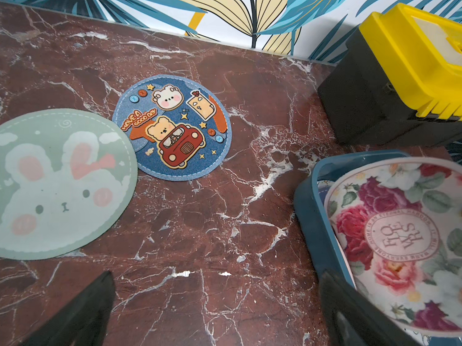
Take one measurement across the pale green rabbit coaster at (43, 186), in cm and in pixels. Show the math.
True size ≈ 17.4 cm
Edges: (15, 118), (72, 250)
Apparent size = sqrt((72 - 15)^2 + (250 - 118)^2) = 144 px
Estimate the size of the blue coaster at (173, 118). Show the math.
True size ≈ 18.0 cm
Edges: (148, 78), (203, 176)
Apparent size = sqrt((203 - 148)^2 + (176 - 78)^2) = 112 px
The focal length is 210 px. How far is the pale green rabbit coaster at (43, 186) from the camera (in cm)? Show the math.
Distance = focal length * true size / apparent size = 210 * 17.4 / 144 = 25.4 cm
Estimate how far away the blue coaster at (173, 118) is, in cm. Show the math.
Distance = focal length * true size / apparent size = 210 * 18.0 / 112 = 33.8 cm
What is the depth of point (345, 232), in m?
0.261
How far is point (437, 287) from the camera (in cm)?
20.4
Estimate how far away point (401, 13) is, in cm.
31.0
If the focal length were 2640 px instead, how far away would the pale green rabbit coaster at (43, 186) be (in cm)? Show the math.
Distance = focal length * true size / apparent size = 2640 * 17.4 / 144 = 319.0 cm
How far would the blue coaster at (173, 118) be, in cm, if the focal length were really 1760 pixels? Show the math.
Distance = focal length * true size / apparent size = 1760 * 18.0 / 112 = 282.9 cm
